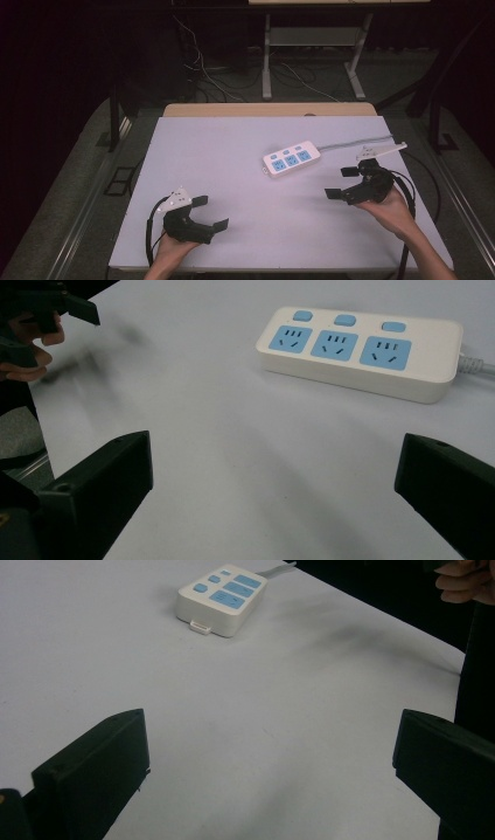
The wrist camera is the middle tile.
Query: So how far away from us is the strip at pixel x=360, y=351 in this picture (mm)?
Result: About 215 millimeters.
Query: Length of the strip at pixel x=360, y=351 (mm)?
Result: About 165 millimeters.
